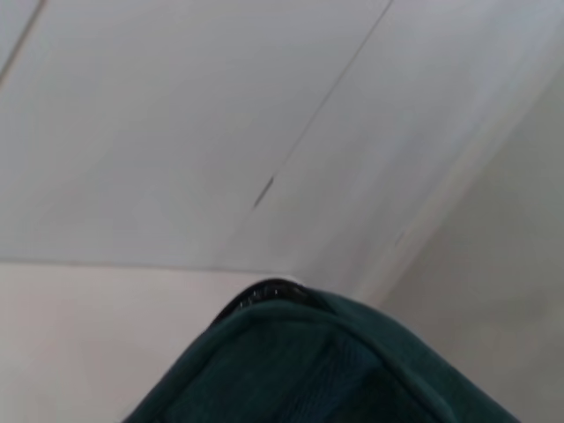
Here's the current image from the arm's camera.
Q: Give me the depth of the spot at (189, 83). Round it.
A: approximately 0.46 meters
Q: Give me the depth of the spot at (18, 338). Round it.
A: approximately 0.38 meters
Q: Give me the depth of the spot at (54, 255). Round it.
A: approximately 0.46 meters
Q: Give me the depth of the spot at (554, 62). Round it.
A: approximately 1.40 meters
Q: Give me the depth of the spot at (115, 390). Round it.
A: approximately 0.40 meters
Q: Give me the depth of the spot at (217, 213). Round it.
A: approximately 0.61 meters
